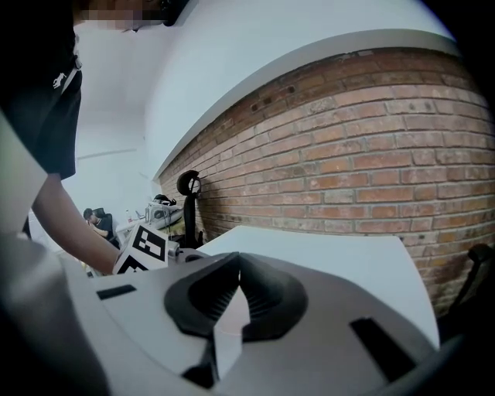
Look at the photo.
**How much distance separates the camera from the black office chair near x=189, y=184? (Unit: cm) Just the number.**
79.9

